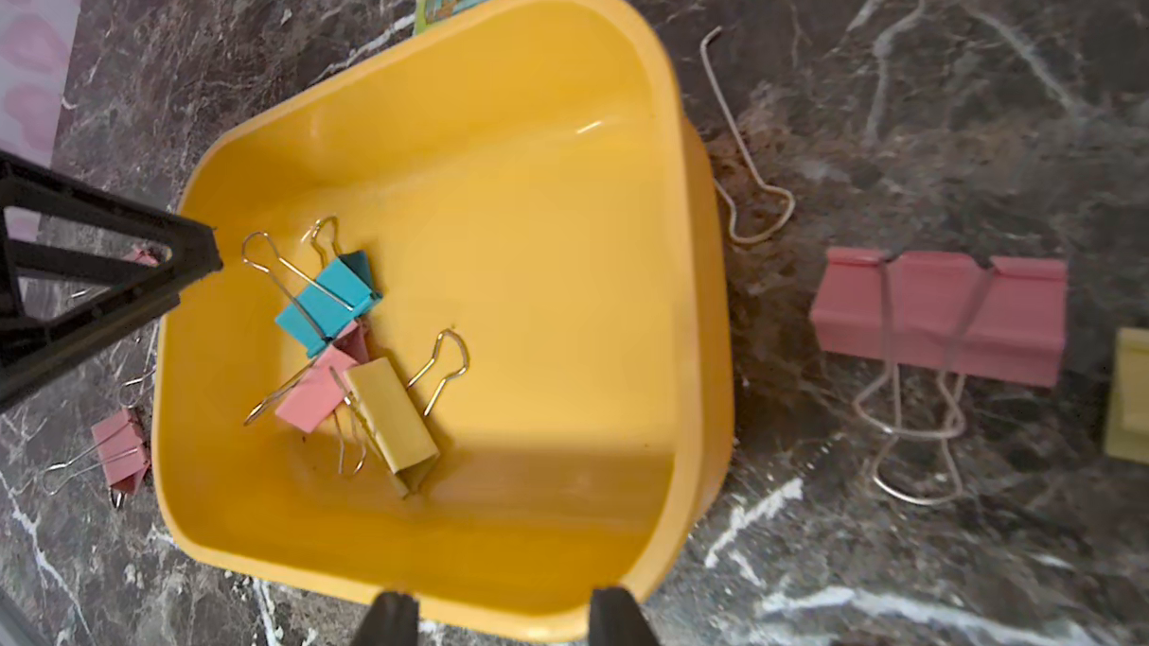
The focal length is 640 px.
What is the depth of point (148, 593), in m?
0.388
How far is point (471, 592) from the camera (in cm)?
17.2
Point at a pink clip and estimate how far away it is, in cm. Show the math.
Location: (1013, 340)
Endpoints: (934, 368), (942, 252)
Apparent size = sqrt((942 - 934)^2 + (368 - 252)^2) = 116 px
True size: about 2.8 cm
Depth = focal length * true size / apparent size = 640 * 2.8 / 116 = 15.4 cm
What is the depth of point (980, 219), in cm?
16.5
